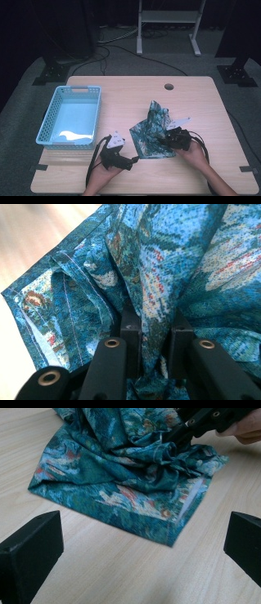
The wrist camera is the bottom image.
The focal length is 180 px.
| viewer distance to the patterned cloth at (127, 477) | 18.0 cm |
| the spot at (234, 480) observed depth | 21.0 cm |
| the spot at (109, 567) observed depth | 13.3 cm |
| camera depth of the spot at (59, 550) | 8.1 cm |
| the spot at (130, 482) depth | 17.9 cm |
